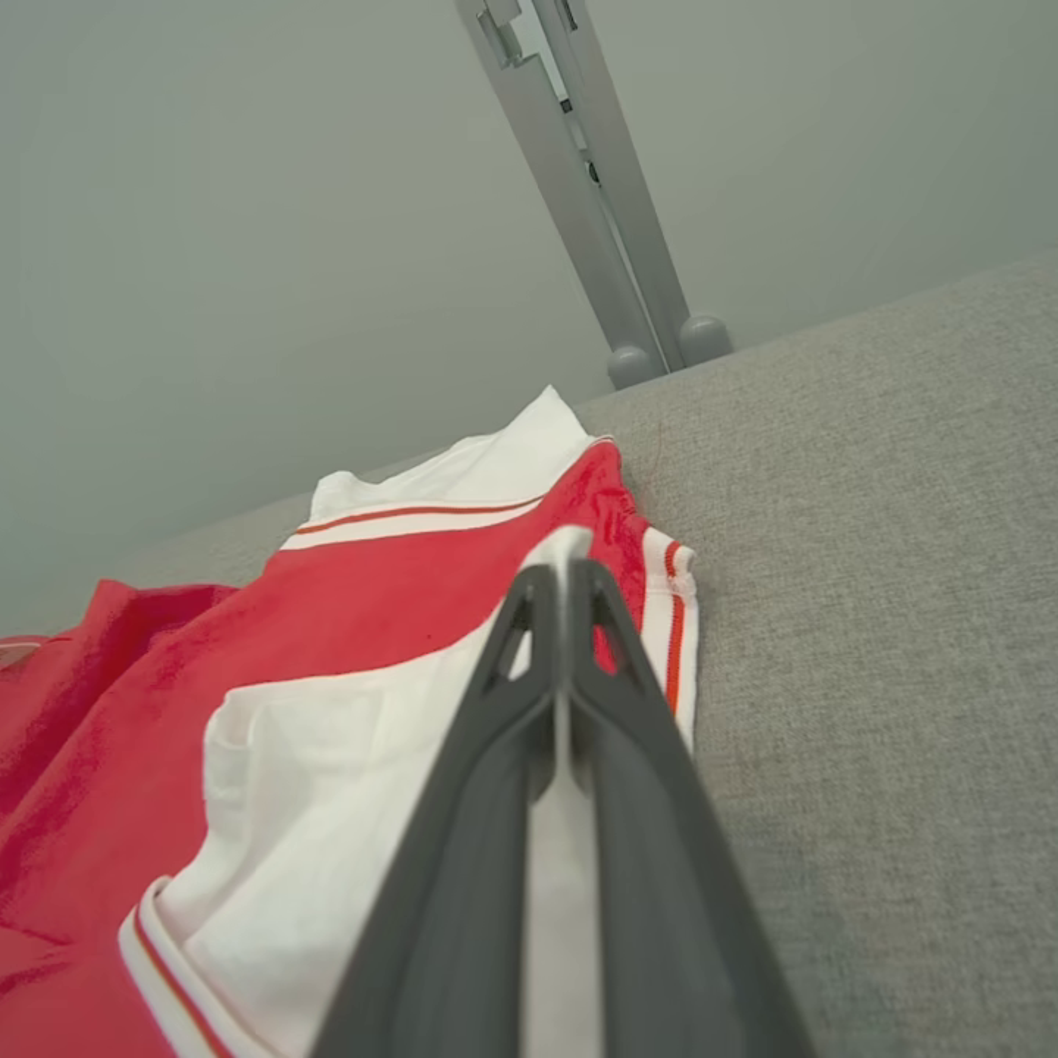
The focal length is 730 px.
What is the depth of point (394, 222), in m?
0.580
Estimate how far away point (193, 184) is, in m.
0.577
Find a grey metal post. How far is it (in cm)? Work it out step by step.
Location: (584, 193)
Endpoints: (543, 197), (637, 157)
Size in pixels = √((637 − 543)² + (197 − 157)²) = 102 px
Real size ≈ 7.6 cm
Distance = focal length × real size / size in pixels = 730 × 7.6 / 102 = 54.4 cm
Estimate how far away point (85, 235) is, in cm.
61.8
